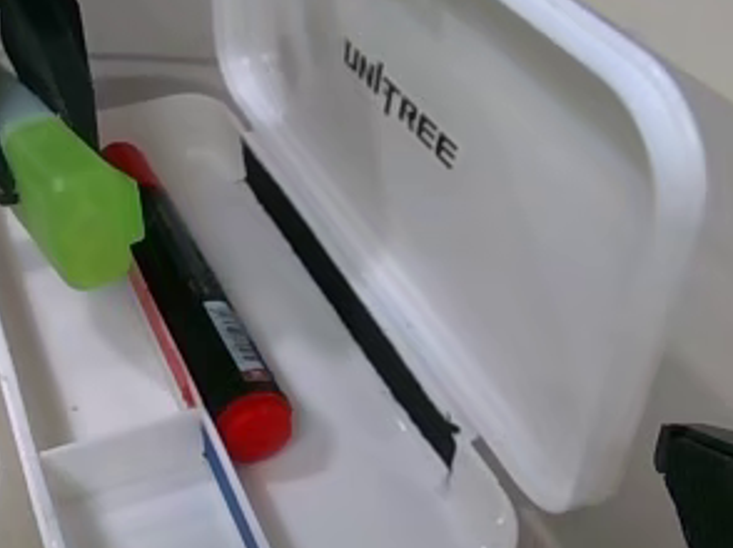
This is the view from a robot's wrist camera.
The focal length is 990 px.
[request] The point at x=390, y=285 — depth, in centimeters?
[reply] ~23.9 cm
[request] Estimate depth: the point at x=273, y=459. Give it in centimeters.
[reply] ~21.4 cm
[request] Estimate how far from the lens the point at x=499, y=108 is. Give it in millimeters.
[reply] ~179 mm
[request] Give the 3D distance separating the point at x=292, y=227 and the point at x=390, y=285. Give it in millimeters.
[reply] ~42 mm
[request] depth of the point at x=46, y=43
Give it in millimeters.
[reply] ~235 mm
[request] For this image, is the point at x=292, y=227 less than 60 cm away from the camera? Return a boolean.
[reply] true
